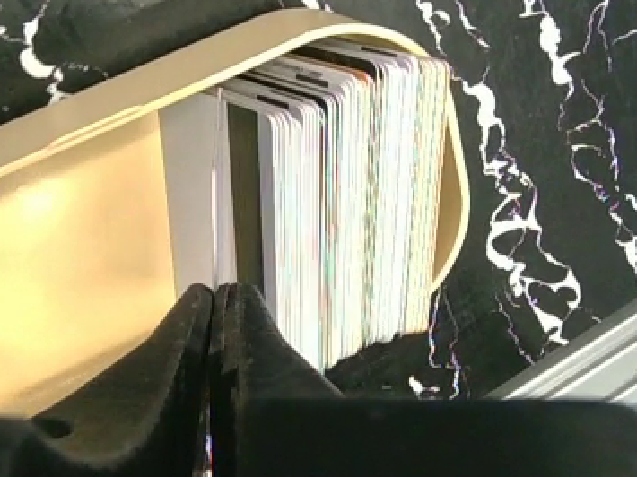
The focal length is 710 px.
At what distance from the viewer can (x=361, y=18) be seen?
0.756 feet

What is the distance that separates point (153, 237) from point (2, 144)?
0.066m

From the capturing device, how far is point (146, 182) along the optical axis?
22.1 cm

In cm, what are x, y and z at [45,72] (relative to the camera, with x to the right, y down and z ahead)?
(-7.9, -4.8, 19.8)

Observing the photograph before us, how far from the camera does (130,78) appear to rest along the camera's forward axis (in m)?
0.191

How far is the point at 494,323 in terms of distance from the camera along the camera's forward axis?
31.9cm

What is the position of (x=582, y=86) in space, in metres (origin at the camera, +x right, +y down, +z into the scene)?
(0.101, -0.059, 0.280)

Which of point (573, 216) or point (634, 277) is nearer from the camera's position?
point (573, 216)

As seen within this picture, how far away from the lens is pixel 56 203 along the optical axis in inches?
8.36

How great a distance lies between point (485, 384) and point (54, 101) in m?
0.231

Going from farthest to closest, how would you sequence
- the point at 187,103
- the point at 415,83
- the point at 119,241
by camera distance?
1. the point at 119,241
2. the point at 187,103
3. the point at 415,83

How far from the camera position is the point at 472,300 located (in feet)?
1.010

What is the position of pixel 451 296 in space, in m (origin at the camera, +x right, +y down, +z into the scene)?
(0.055, 0.024, 0.301)

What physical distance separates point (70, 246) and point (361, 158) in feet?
0.328

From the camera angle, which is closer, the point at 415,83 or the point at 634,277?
the point at 415,83

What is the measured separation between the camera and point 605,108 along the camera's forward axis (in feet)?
0.950

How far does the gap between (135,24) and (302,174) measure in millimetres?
72

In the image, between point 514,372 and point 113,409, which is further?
point 514,372

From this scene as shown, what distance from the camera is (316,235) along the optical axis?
0.189 metres

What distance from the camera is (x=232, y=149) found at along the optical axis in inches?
7.48

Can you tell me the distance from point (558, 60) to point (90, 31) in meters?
0.171

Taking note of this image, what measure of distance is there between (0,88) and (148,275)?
0.077 meters

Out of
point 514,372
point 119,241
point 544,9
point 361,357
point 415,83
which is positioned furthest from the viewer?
point 514,372
